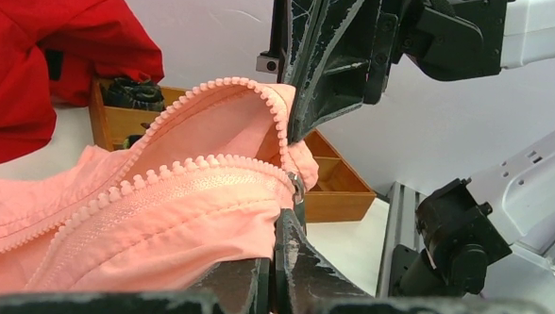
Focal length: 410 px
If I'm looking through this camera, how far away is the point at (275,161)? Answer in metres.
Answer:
roughly 0.17 m
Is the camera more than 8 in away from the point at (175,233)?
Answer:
no
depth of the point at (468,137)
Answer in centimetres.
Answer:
roughly 68 cm
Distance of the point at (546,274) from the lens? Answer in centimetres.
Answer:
roughly 64 cm
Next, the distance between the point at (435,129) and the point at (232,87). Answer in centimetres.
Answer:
roughly 60 cm
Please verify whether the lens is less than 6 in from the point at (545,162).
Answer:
no
